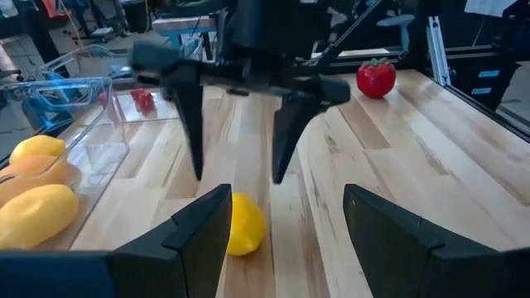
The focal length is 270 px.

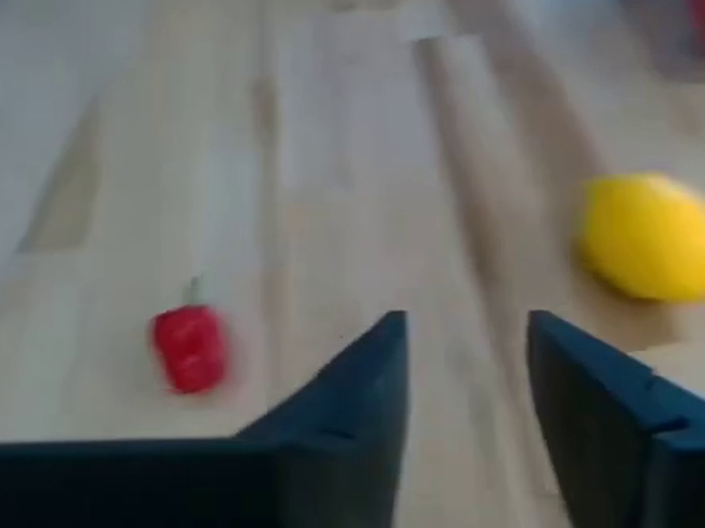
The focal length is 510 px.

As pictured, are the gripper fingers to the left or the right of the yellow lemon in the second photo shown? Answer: Left.
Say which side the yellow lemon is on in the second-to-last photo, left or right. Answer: Left.
